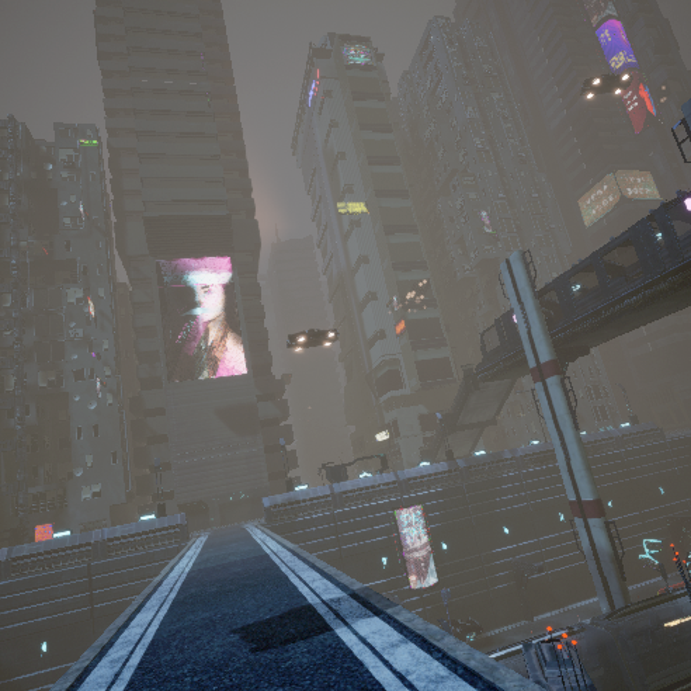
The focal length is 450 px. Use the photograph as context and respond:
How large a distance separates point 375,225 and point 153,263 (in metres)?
32.9

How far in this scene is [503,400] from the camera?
145ft

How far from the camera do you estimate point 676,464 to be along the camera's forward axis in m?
45.8

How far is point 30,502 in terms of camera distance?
138 ft

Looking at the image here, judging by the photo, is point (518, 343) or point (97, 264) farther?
point (97, 264)

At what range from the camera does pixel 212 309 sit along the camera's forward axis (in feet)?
231

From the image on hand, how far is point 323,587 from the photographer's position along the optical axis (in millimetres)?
8856

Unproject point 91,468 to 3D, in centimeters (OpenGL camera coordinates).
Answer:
(-2514, -1230, -4345)

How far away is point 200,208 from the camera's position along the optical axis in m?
51.2

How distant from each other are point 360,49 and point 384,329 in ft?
157

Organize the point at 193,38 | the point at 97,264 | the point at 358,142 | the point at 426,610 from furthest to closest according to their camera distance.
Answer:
the point at 358,142 → the point at 193,38 → the point at 97,264 → the point at 426,610

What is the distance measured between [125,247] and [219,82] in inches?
1147

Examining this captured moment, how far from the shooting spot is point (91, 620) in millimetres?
29451

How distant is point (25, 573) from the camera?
1180 inches

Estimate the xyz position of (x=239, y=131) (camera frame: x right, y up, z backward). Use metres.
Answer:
(-14.41, 28.76, -63.13)

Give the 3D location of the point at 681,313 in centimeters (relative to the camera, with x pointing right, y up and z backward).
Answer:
(5466, 484, -7434)

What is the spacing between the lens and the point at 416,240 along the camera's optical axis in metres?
68.1

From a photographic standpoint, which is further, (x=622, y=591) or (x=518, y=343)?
(x=518, y=343)

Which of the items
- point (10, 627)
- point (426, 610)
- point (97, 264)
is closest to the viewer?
point (10, 627)

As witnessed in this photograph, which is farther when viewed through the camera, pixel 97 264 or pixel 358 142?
pixel 358 142

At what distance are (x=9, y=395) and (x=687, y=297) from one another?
183 ft

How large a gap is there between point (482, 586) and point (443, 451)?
1505 cm

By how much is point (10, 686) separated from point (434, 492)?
1286 inches
